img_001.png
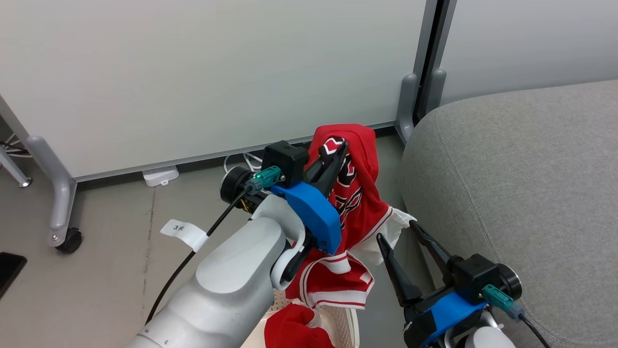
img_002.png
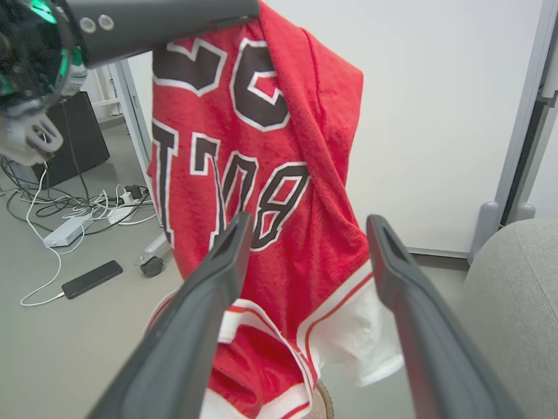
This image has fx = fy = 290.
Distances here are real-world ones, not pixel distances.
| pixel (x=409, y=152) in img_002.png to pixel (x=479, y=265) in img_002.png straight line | 315 mm |
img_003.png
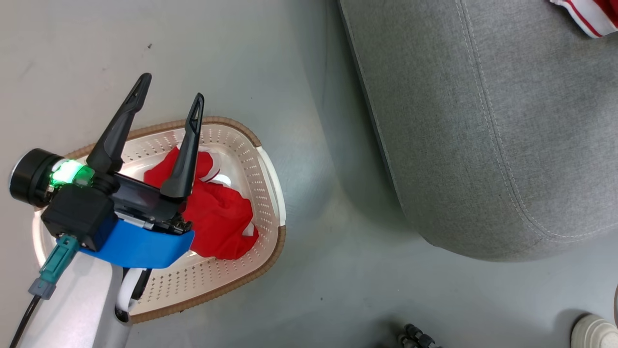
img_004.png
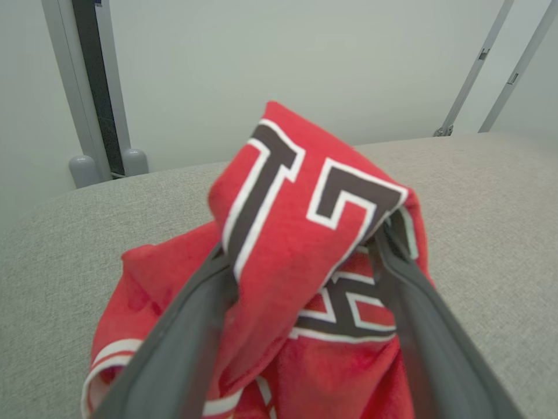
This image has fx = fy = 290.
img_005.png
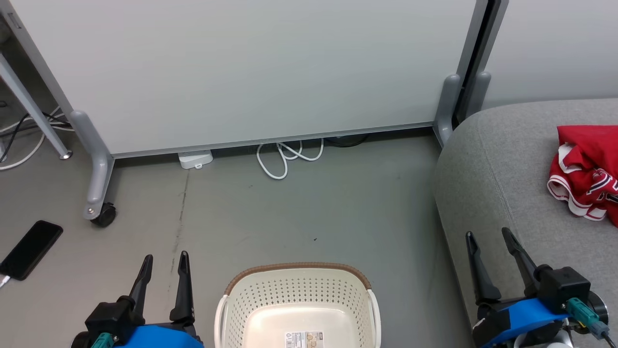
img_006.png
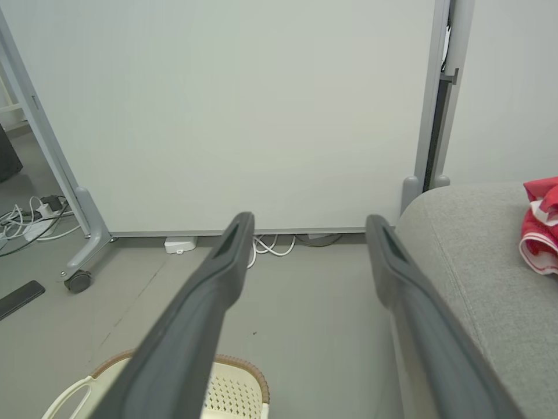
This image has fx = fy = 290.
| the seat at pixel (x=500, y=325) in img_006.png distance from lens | 225 mm |
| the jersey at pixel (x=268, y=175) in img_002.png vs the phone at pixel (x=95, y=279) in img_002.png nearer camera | The jersey |
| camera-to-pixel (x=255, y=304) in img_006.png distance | 729 mm |
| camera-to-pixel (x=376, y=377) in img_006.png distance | 527 mm |
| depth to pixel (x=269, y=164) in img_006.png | 754 mm |
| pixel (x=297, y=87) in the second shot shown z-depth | 140 mm |
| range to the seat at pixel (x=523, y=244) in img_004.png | 264 mm |
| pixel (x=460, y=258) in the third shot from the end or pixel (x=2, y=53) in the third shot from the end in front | Pixel (x=460, y=258) in the third shot from the end |
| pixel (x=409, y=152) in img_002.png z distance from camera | 645 mm |
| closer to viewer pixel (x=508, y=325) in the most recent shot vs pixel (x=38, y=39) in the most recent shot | Pixel (x=508, y=325) in the most recent shot |
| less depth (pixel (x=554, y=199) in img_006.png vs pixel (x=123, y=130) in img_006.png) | Pixel (x=554, y=199) in img_006.png |
